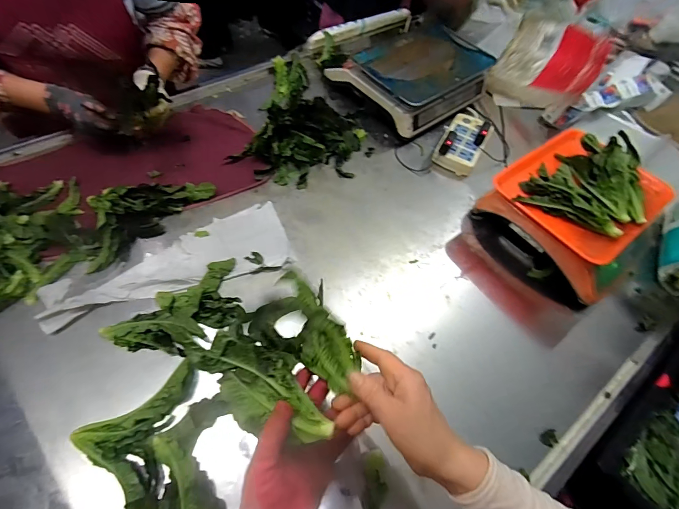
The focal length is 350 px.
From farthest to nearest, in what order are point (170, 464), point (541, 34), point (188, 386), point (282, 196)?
point (541, 34) → point (282, 196) → point (188, 386) → point (170, 464)

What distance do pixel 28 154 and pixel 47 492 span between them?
25.70 inches

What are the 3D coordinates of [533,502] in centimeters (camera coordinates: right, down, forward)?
(16.8, 21.4, 29.9)

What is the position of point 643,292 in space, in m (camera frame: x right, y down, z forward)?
(0.614, 0.077, 0.697)

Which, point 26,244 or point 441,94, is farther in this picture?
point 441,94

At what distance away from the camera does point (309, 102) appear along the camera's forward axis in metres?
0.75

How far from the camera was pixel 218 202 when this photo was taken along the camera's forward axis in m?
0.72

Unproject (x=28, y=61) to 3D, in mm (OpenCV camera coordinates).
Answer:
(-555, -345, 619)

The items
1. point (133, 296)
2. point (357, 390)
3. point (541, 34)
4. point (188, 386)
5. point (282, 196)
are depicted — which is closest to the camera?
point (357, 390)

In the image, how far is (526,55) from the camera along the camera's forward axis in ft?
3.15

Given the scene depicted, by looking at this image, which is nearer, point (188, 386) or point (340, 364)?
point (340, 364)

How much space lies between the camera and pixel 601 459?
486mm

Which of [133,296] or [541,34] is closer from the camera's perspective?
[133,296]

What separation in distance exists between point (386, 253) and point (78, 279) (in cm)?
55.6

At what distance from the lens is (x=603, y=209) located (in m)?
0.61

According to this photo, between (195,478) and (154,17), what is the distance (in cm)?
88.1

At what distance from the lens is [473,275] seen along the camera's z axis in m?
0.79

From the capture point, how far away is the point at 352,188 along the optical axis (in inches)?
29.97

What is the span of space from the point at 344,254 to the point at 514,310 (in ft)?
1.30

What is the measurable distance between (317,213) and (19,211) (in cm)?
55.0

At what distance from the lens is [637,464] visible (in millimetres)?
520

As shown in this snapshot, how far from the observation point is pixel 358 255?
674 millimetres

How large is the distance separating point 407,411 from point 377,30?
1136 mm
